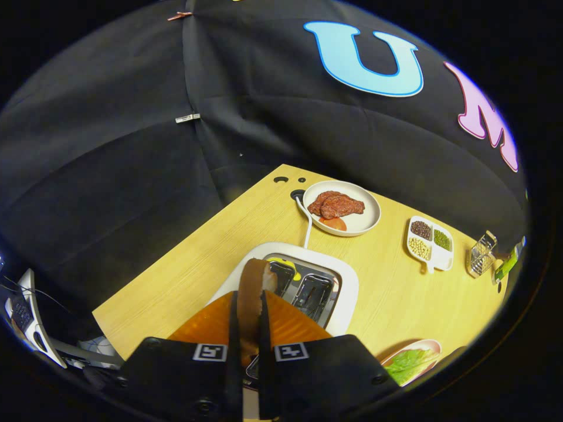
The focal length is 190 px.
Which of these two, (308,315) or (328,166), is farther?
(328,166)

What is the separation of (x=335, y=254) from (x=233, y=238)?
230 mm

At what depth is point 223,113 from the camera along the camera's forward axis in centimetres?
63.6

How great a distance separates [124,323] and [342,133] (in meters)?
0.80

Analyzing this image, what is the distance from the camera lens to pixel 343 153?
1.937 ft

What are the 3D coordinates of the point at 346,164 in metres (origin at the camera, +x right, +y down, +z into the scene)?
(0.223, -0.178, 0.612)

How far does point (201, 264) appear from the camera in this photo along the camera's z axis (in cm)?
35.9

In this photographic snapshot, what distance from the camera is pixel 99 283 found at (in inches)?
17.93

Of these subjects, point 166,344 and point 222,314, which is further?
point 222,314

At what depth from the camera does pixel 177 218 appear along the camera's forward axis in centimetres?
75.0

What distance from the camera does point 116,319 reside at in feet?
0.71

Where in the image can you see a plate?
(428, 346)

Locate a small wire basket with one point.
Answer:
[481, 253]

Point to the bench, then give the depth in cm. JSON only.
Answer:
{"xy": [175, 276], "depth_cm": 32.8}

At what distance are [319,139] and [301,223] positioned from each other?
344mm

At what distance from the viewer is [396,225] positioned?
461 millimetres

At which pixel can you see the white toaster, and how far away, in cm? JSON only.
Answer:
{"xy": [339, 293], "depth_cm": 15.7}

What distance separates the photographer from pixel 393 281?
1.070ft

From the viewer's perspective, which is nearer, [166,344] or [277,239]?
[166,344]

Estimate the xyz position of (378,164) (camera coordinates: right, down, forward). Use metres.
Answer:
(0.316, -0.171, 0.546)

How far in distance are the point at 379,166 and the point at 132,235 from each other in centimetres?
92.8
